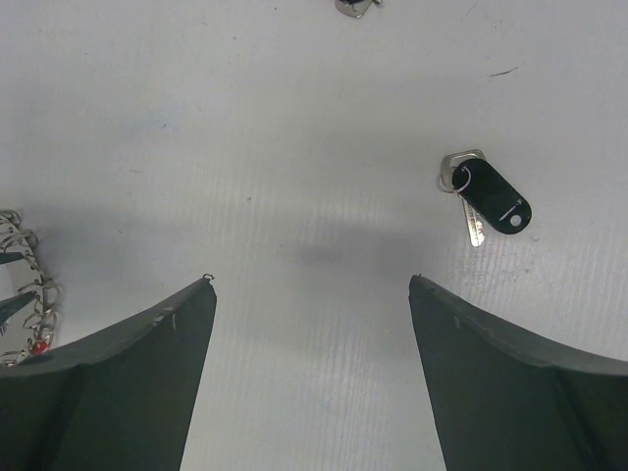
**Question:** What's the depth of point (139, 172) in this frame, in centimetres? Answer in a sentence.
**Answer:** The z-distance from the camera to point (139, 172) is 25.8cm.

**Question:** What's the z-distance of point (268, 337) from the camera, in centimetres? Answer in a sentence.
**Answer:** The z-distance from the camera to point (268, 337) is 24.2cm.

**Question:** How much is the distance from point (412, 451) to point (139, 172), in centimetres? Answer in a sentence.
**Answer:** Between point (412, 451) and point (139, 172), the distance is 24.8cm.

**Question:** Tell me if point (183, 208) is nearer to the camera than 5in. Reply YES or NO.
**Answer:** NO

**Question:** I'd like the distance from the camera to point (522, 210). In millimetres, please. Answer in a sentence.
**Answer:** Seen from the camera, point (522, 210) lies at a depth of 204mm.

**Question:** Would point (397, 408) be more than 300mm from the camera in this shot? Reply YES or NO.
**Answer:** NO

